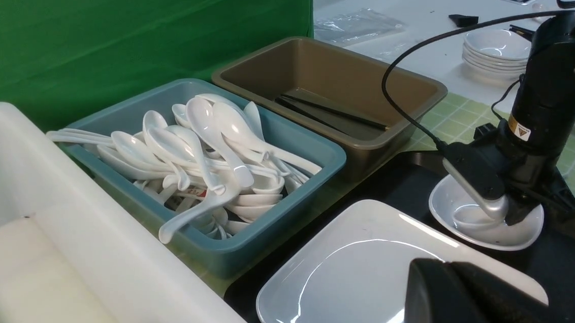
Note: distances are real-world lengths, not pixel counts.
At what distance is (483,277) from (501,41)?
3.180ft

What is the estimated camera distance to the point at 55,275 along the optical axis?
0.49 metres

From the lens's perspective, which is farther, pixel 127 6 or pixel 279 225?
pixel 127 6

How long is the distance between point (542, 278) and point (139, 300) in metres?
0.42

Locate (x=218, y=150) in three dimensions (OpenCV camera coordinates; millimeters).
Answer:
(-81, -12, 534)

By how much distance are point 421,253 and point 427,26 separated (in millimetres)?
736

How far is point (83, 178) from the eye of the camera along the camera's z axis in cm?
41.2

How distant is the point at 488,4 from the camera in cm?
122.1

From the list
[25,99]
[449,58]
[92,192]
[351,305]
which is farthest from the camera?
[449,58]

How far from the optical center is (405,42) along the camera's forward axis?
1027mm

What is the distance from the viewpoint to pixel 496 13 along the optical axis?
1.17 m

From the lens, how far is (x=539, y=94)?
0.42 meters

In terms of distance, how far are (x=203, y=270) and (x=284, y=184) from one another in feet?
0.45

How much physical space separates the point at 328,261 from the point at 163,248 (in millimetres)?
221

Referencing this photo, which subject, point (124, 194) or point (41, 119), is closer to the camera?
point (124, 194)

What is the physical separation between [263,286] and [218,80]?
33.8cm

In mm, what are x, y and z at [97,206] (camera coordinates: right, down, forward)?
(-161, 38, 385)

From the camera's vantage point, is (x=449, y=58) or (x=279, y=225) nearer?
(x=279, y=225)

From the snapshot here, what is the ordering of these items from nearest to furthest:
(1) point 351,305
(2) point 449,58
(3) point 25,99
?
(1) point 351,305
(3) point 25,99
(2) point 449,58

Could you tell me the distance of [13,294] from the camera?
1.553ft

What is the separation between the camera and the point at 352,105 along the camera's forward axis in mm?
801

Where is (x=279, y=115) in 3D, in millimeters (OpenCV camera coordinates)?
(-11, -61, 611)

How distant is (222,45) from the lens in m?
0.74
